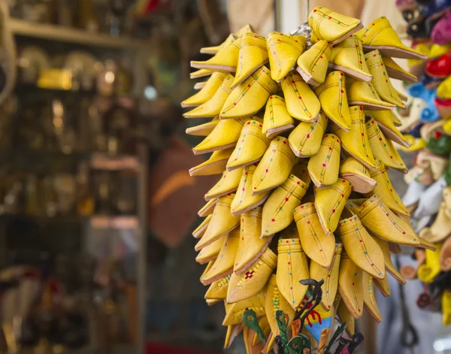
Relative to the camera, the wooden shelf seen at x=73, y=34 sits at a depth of 3.75 metres.
